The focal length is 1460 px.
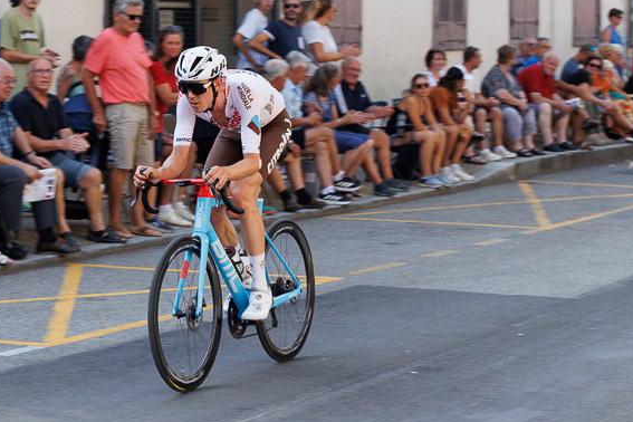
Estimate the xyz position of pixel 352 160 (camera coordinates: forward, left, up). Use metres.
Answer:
(15.63, -0.38, 0.54)

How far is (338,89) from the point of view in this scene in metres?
15.7

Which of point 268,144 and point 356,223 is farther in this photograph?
point 356,223

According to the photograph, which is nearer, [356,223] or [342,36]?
[356,223]

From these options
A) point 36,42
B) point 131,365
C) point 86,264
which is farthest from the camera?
point 36,42

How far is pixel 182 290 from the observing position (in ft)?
23.8

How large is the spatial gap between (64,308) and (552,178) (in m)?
10.2

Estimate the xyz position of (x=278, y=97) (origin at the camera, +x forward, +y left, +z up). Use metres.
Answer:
(7.99, 0.21, 0.62)

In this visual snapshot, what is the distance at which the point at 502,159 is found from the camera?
62.0 ft

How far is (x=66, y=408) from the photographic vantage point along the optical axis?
691cm

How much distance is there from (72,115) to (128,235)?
4.30ft

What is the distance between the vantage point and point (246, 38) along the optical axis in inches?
647

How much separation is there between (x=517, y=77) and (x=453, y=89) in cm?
380

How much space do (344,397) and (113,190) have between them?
19.9 ft

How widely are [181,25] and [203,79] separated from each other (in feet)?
33.4

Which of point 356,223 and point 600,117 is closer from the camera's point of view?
point 356,223

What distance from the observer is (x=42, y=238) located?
464 inches

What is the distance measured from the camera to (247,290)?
774 centimetres

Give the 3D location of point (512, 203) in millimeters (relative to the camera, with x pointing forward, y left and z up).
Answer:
(15762, -2100, 80)

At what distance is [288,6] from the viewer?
53.1 ft

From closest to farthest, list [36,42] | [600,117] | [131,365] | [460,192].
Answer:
1. [131,365]
2. [36,42]
3. [460,192]
4. [600,117]

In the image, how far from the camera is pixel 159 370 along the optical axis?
7069mm

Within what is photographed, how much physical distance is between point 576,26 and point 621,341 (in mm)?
18939
